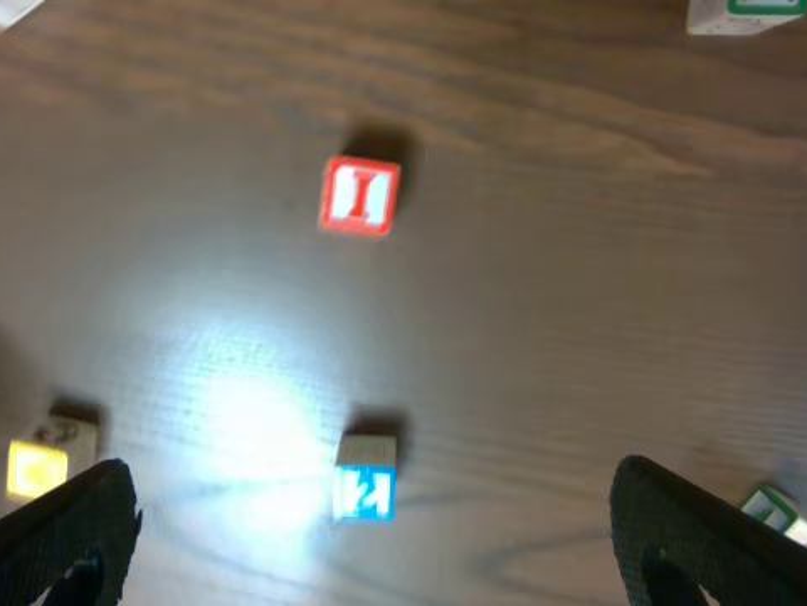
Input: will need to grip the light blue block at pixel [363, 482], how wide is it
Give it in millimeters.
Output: About 30 mm.
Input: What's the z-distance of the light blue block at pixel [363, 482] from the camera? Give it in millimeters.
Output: About 264 mm.
